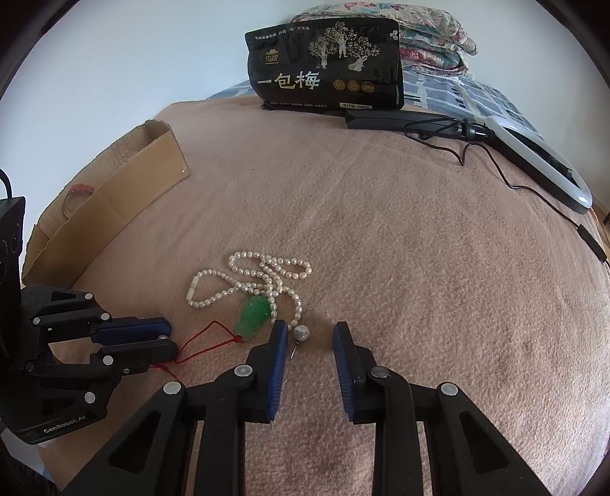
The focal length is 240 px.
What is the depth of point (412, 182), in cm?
19.1
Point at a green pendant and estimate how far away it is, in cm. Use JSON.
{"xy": [257, 310], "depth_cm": 13.7}
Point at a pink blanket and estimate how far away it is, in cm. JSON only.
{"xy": [450, 272], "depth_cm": 13.7}
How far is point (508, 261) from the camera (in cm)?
13.6
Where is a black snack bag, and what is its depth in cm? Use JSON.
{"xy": [320, 64], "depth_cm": 23.5}
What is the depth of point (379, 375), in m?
0.075
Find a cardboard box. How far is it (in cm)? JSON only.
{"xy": [145, 162], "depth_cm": 18.2}
